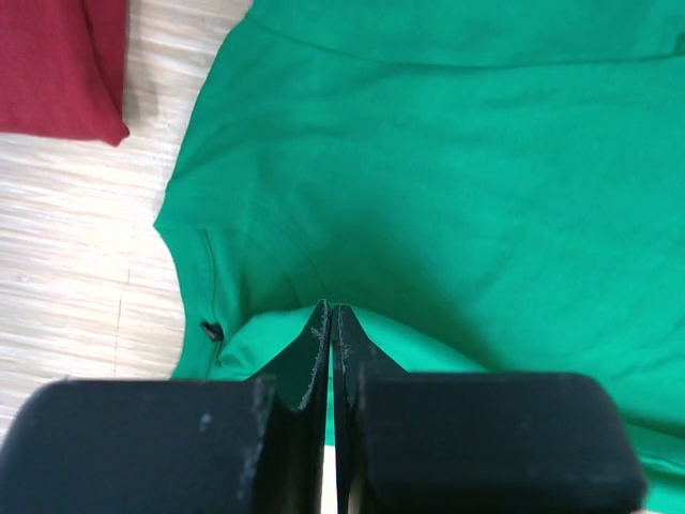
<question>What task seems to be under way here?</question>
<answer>Probably handling or folding clothes</answer>
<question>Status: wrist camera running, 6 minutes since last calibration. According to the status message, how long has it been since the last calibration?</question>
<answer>6 minutes</answer>
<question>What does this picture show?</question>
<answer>A black two-fingered gripper is over a green garment on a pale wood-grain surface, with a dark red folded cloth in the top left corner.</answer>
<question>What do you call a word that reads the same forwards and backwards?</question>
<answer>A palindrome</answer>
<question>camera distance: pixel 243,194 less than the point near 330,314? Return JSON.</question>
<answer>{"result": false}</answer>
